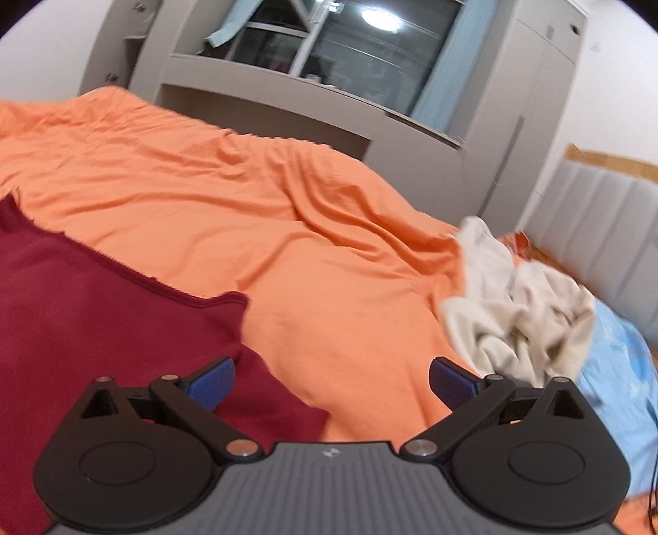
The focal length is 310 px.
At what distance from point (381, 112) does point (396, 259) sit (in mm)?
1226

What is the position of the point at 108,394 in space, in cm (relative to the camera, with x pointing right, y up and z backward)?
(-6.8, -3.3, -6.9)

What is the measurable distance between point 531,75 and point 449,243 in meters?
1.645

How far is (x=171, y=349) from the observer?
0.207m

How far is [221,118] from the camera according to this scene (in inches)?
61.72

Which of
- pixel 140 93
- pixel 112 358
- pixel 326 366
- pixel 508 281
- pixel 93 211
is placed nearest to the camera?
pixel 112 358

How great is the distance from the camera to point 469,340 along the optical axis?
1.233 feet

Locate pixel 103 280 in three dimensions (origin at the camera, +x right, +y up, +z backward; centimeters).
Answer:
(-21.7, 0.4, -22.9)

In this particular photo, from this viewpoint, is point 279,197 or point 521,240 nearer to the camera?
point 279,197

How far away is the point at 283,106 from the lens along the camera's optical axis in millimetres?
1429

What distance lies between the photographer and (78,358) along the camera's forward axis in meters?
0.153

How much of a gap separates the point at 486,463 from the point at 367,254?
1.749 ft

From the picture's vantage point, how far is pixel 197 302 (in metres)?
0.257

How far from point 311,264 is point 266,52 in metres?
2.382

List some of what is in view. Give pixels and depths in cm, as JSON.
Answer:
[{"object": "orange cover", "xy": [308, 247], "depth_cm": 48.6}, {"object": "garment", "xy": [103, 329], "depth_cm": 18.7}]

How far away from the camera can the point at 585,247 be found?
75.9 centimetres

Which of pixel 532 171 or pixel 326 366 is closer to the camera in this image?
pixel 326 366

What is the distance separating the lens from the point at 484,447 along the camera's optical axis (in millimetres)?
52
